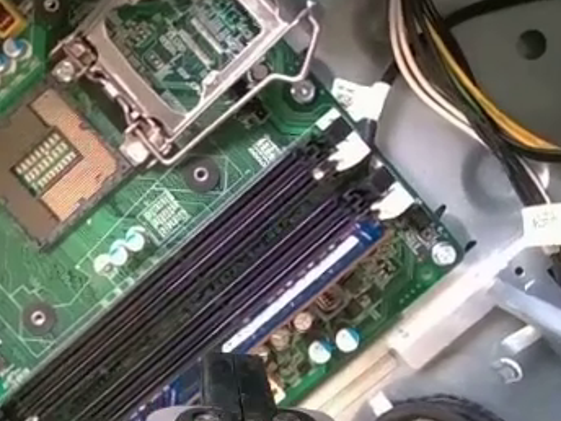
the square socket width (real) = 4 cm
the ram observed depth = 19 cm
